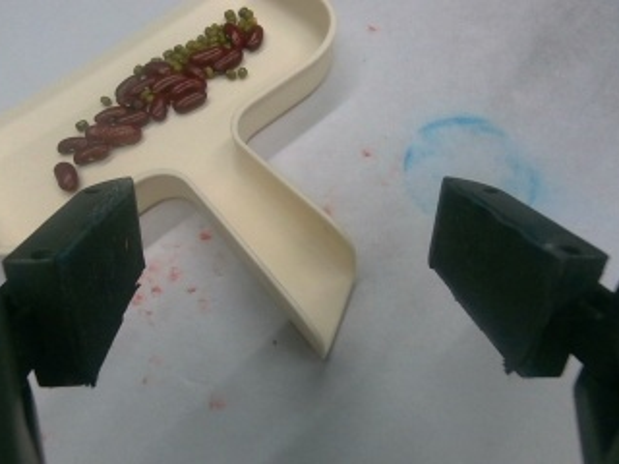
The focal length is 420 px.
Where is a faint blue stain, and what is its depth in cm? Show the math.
Location: (459, 147)
Edge pixels: (405, 168), (523, 157)
Size in the image = √((523 − 405)² + (168 − 157)²) = 119 px
True size ≈ 4.2 cm
Distance = focal length × true size / size in the image = 420 × 4.2 / 119 = 14.8 cm
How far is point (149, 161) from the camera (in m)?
0.177
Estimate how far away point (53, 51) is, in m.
0.225
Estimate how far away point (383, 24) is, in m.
0.195
